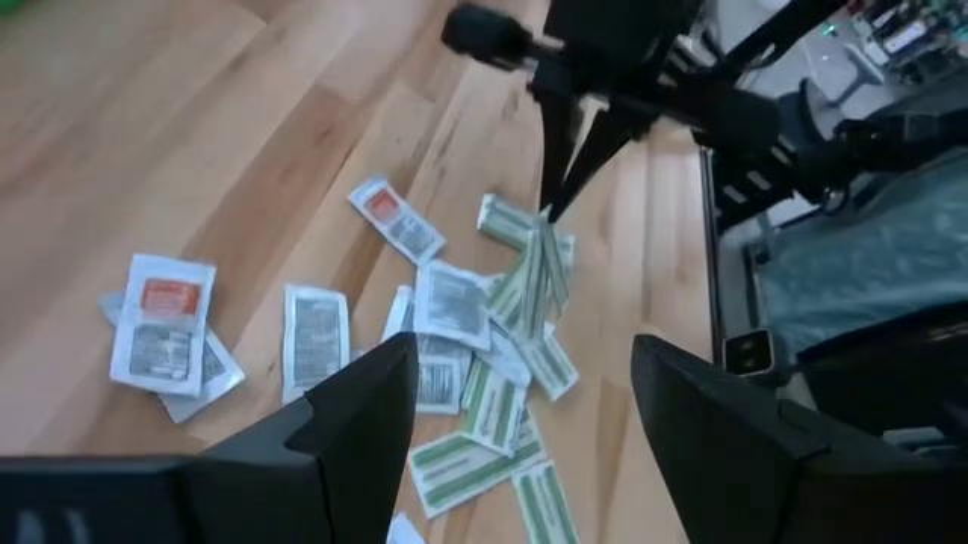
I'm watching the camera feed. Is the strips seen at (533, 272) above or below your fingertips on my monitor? above
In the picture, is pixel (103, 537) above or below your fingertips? below
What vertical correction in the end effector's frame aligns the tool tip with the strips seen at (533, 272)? 6.5 cm down
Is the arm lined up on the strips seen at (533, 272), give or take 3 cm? nope
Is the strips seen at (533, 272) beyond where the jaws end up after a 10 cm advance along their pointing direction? yep
